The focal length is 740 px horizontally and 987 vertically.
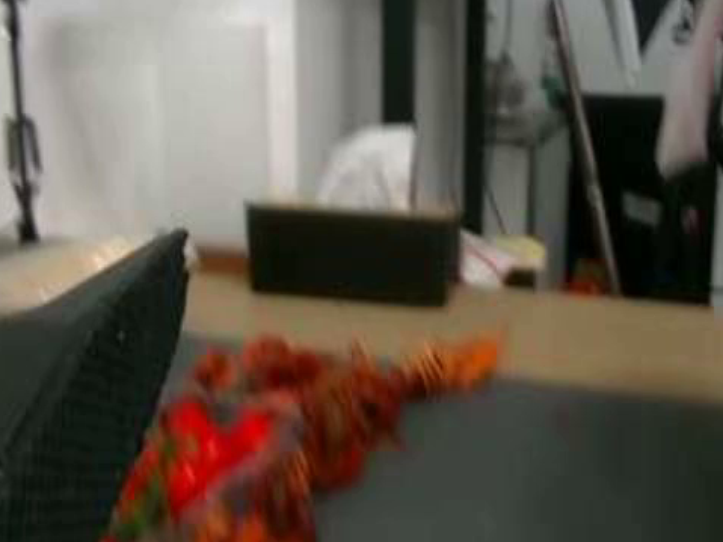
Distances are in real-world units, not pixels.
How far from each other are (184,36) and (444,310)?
1.342 feet

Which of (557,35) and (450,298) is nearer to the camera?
(450,298)

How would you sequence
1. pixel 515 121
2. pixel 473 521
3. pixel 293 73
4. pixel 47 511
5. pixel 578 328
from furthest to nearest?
pixel 515 121
pixel 293 73
pixel 578 328
pixel 473 521
pixel 47 511

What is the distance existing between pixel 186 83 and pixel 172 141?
0.199 ft

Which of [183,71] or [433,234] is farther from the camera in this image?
[183,71]

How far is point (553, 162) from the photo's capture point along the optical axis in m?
2.32

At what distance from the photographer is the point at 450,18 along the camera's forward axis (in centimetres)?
129.1

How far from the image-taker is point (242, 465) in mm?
431

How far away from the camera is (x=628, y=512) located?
430mm

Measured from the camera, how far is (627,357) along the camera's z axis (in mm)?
658

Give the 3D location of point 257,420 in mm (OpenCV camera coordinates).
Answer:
(-66, 72, 486)

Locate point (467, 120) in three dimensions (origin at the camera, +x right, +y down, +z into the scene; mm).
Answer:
(208, -221, 1402)

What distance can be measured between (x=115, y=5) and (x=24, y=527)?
100.3 centimetres

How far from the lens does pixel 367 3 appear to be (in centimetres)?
108.6

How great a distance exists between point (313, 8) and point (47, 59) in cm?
39.3

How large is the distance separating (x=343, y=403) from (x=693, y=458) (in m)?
0.24

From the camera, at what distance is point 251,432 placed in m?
0.47

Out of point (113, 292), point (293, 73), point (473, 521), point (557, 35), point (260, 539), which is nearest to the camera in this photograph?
point (113, 292)

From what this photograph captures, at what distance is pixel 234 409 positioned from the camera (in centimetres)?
50.3

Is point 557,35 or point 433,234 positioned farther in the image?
point 557,35

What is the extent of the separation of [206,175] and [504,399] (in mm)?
501

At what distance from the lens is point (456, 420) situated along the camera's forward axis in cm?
55.2

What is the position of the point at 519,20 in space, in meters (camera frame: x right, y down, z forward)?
(0.627, -0.740, 2.802)
